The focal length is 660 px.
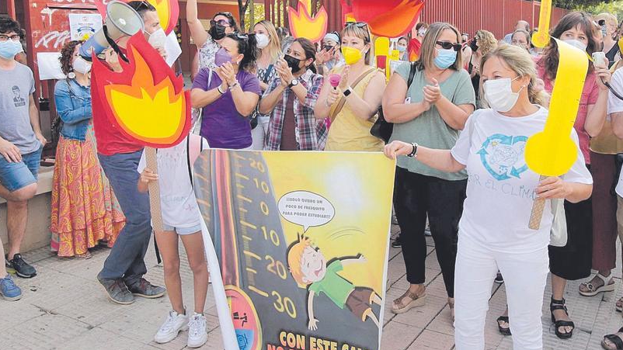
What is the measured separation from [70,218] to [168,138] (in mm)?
2522

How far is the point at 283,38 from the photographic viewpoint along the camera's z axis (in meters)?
7.56

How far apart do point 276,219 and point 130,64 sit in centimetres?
101

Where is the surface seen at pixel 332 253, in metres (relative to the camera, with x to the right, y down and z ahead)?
(0.09, 0.36, 3.00)

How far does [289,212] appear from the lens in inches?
120

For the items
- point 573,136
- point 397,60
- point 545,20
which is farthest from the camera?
point 397,60

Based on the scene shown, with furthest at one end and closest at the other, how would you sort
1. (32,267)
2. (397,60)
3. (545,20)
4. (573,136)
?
(397,60)
(32,267)
(545,20)
(573,136)

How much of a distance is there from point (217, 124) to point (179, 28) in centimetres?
1575

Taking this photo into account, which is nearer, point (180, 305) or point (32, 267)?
point (180, 305)

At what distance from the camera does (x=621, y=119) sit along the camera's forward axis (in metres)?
3.56

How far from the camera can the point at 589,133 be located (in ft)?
12.3

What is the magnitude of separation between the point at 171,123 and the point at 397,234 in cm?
347

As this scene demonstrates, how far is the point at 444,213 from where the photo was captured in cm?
413

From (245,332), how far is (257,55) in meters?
2.55

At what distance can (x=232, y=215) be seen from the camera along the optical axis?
322cm

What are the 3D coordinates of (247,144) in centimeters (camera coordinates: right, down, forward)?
(-45, -21, 465)

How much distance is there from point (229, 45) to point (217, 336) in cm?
184

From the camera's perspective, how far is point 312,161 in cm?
298

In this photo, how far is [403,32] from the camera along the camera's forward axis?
4158 mm

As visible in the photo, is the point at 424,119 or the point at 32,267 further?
the point at 32,267

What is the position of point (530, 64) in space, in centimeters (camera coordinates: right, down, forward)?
(93, -48, 284)

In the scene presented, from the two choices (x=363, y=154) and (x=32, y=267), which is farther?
(x=32, y=267)

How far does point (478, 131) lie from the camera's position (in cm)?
296
